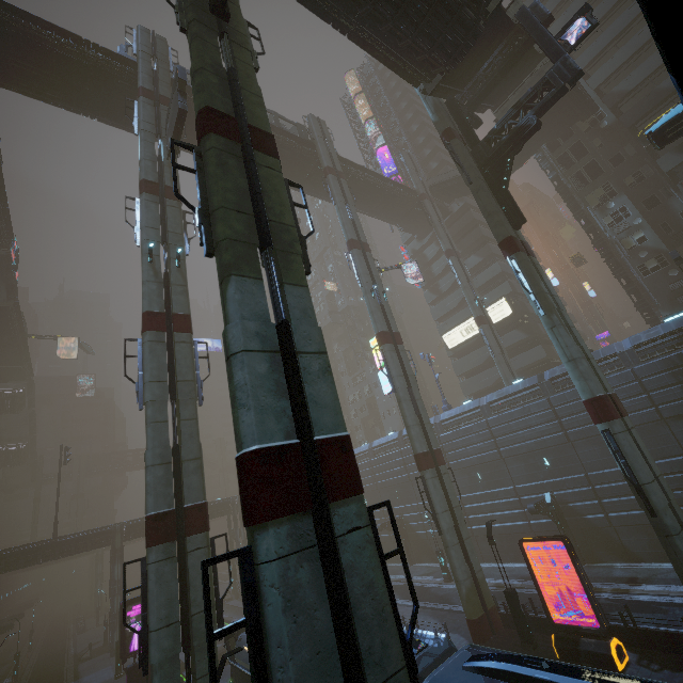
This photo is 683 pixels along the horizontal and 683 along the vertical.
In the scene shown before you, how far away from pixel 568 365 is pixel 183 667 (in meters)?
36.4

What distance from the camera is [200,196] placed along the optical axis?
25.8 feet

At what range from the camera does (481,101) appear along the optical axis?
2412 centimetres

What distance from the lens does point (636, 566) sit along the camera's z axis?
74.8 feet

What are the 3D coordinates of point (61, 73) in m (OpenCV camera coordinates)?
(-20.37, -19.51, 24.83)

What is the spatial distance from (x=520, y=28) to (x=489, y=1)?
6624 millimetres

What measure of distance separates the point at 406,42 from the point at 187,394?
20.1m

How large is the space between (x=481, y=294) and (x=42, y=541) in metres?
58.5

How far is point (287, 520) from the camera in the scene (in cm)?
535

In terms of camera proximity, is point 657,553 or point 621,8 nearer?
point 657,553

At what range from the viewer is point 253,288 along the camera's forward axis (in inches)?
282

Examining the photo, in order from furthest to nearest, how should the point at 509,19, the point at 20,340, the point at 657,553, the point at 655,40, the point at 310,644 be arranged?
the point at 20,340 > the point at 657,553 > the point at 509,19 > the point at 310,644 > the point at 655,40

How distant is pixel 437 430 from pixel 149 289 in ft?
101

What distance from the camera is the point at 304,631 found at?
15.7ft

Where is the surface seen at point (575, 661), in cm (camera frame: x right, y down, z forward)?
(1017, 1388, 1483)

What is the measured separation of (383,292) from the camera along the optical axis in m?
28.0

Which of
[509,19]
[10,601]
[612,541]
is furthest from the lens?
[10,601]

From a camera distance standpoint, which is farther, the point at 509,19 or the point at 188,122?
the point at 188,122

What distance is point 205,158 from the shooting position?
332 inches

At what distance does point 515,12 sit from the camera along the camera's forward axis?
851 inches

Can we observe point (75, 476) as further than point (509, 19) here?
Yes

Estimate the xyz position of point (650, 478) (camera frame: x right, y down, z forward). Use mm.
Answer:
(12305, 5462, 13602)

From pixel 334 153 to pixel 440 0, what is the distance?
2040cm
